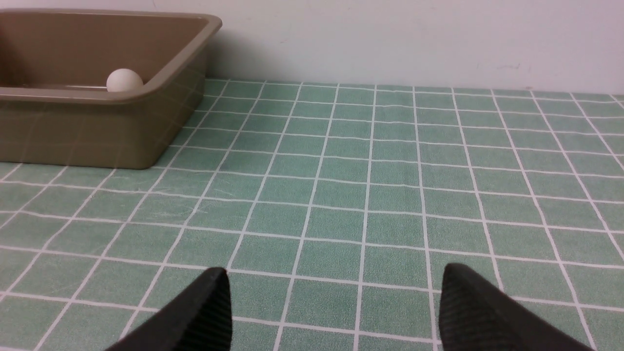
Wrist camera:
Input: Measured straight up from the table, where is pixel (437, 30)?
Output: 2.8 in.
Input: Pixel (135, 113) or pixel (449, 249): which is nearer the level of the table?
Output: Pixel (449, 249).
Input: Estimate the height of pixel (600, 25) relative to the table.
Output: 3.3 in.
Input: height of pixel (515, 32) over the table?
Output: 2.8 in.
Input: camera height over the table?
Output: 9.4 in.
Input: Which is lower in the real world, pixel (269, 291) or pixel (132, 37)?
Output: Pixel (269, 291).
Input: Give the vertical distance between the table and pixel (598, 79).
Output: 0.7 in.
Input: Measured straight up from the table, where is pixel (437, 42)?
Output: 2.2 in.
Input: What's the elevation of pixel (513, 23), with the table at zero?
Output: 3.3 in.
